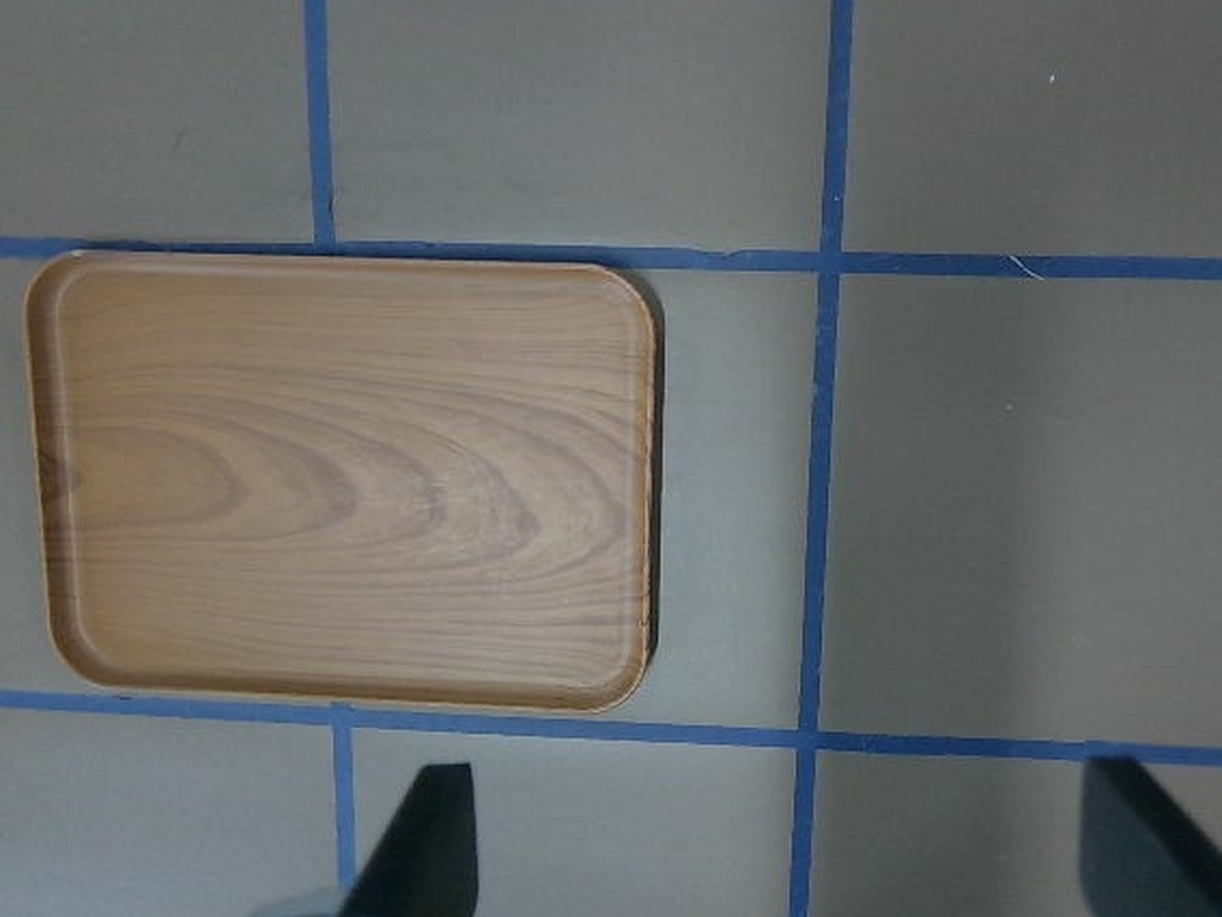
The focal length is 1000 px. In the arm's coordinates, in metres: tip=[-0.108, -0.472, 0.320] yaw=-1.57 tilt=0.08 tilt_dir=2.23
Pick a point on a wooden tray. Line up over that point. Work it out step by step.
Wooden tray: pixel (347, 476)
Spot straight below the gripper: (763, 441)
Gap right in the image: about -0.206 m
Gap up in the image: about -0.017 m
Image right, in the arm's axes = (cos(yaw), sin(yaw)) = (cos(-1.57), sin(-1.57)) = (0.001, -1.000)
Image up, in the arm's axes = (-sin(yaw), cos(yaw)) = (1.000, 0.001)
Move = gap right * image right + gap up * image up = -0.206 * (0.001, -1.000) + (-0.017) * (1.000, 0.001) = (-0.017, 0.206) m
Goal = tip + move = (-0.108, -0.472) + (-0.017, 0.206) = (-0.125, -0.266) m
Length of the move = sqrt((-0.017)^2 + 0.206^2) = 0.207 m
Lined up already (within 0.02 m)? 0.207 >= 0.02, so no
